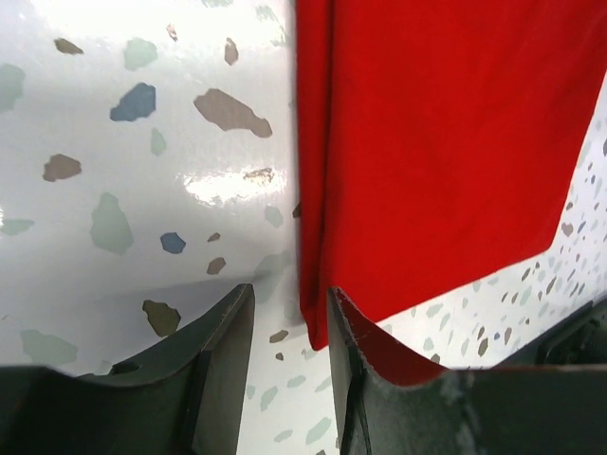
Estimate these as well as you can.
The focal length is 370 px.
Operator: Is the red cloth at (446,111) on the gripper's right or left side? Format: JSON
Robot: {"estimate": "right"}
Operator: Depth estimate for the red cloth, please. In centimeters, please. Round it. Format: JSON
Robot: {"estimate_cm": 18}
